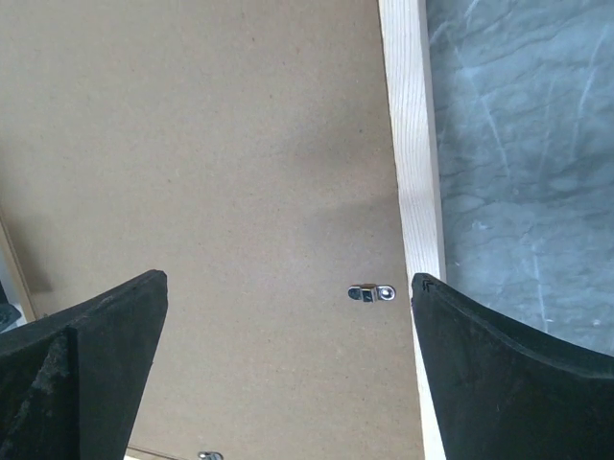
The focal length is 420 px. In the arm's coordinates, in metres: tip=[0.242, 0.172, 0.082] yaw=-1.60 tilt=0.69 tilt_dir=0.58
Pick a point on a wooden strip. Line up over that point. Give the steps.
Wooden strip: pixel (404, 28)
Where the gripper would land: (348, 229)
Offset right in the picture ≈ 0.021 m
Offset up in the picture ≈ 0.090 m
Picture right, in the arm's axes = (cos(yaw), sin(yaw)) = (cos(-1.60), sin(-1.60)) = (-0.029, -1.000)
Picture up, in the arm's axes = (-sin(yaw), cos(yaw)) = (1.000, -0.029)
Move = offset right × picture right + offset up × picture up = 0.021 × (-0.029, -1.000) + 0.090 × (1.000, -0.029) = (0.089, -0.024) m
Goal = tip + move = (0.242, 0.172) + (0.089, -0.024) = (0.331, 0.148) m
Length of the move = √(0.089² + (-0.024)²) = 0.092 m
Lined up to begin with (within 0.02 m)? 0.092 ≥ 0.02, so no
